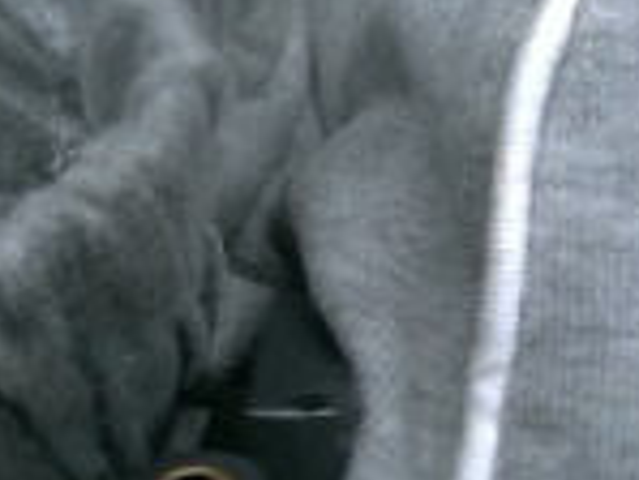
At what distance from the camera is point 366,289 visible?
0.085m

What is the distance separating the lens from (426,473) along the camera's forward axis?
74 mm

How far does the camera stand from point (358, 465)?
76 millimetres

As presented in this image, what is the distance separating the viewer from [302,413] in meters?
0.077

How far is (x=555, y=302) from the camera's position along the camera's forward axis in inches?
2.98

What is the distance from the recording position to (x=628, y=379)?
73 millimetres

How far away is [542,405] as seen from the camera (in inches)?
2.87

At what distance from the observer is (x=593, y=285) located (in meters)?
0.076

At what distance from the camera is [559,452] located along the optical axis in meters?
0.071
